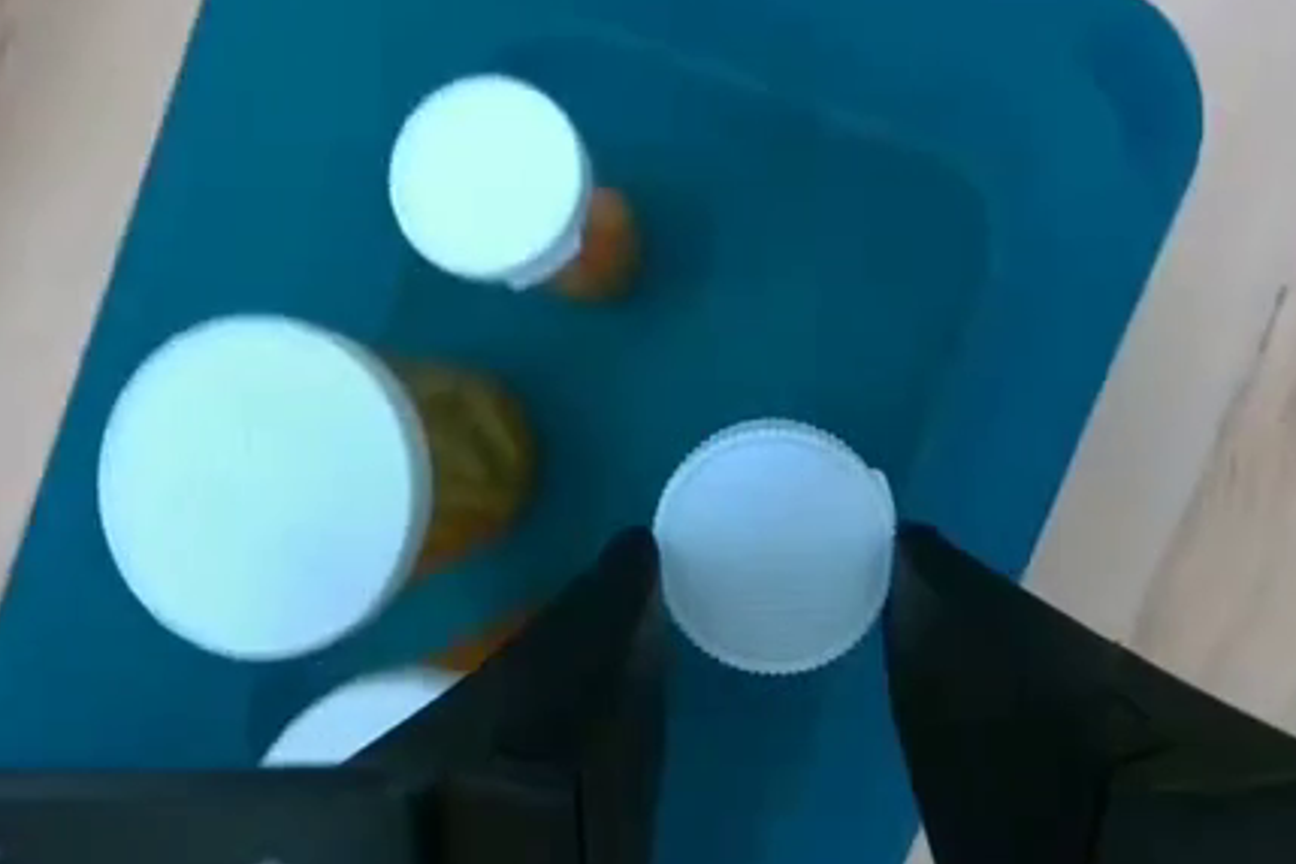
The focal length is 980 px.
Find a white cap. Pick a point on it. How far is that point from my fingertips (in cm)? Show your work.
Where the fingertips would meet: pixel (770, 575), depth ≈ 11.0 cm
White cap: pixel (264, 448), depth ≈ 13.0 cm
Forward = object depth - fingertip depth = 13.0 - 11.0 = 2.0 cm
Right of the fingertips ≈ -6.6 cm
Down from the fingertips ≈ -1.3 cm
Straight-line distance = sqrt(forward^2 + right^2 + down^2) = sqrt(2.0^2 + (-6.6)^2 + (-1.3)^2) = 7.0 cm
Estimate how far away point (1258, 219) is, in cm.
17.8
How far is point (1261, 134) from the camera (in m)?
0.178
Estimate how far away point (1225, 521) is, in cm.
18.0
